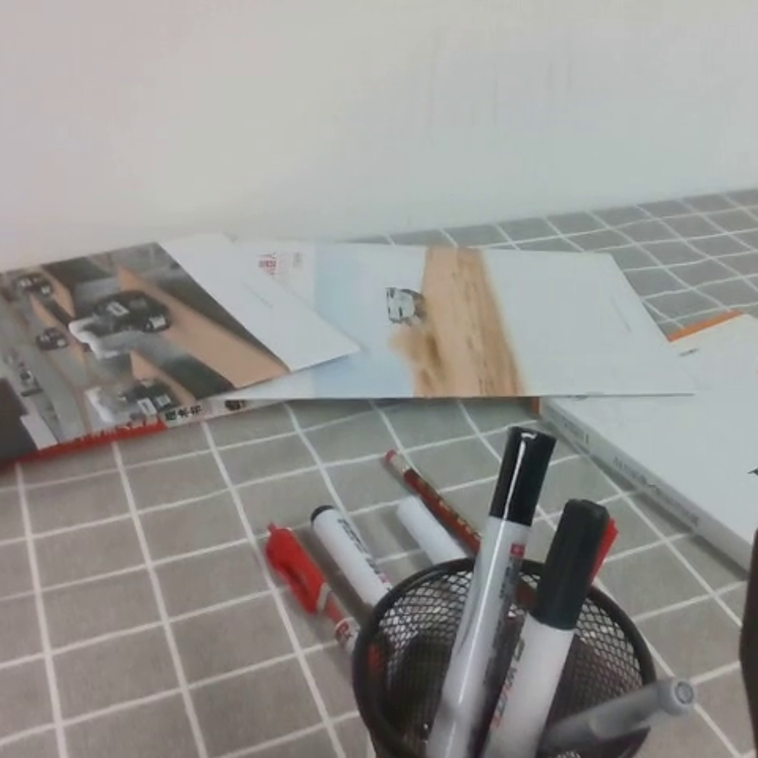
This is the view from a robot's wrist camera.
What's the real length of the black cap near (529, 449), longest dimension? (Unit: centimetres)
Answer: approximately 3.1 centimetres
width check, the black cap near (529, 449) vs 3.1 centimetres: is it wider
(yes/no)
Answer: no
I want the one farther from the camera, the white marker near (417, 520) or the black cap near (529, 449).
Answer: the white marker
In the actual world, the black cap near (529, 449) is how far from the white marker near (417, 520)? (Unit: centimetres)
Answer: approximately 17.2 centimetres
